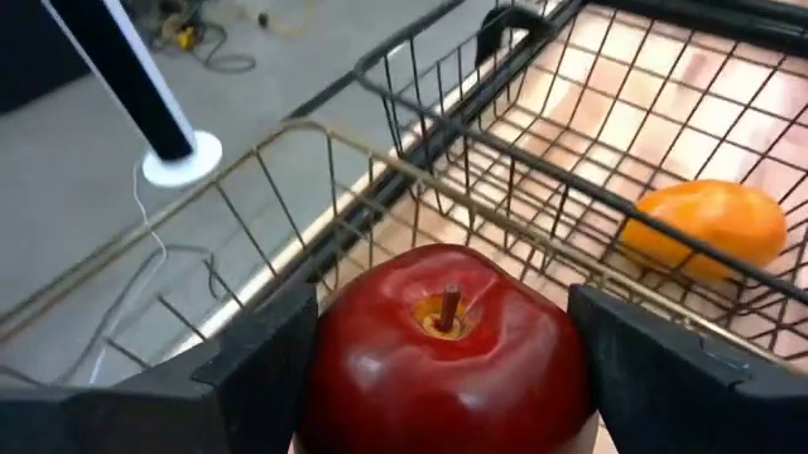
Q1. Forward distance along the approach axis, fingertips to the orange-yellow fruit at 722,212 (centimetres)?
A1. 13.2 cm

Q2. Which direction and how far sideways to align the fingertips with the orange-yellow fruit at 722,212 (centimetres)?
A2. right 17.5 cm

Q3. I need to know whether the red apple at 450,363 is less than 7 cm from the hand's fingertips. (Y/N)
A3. Y

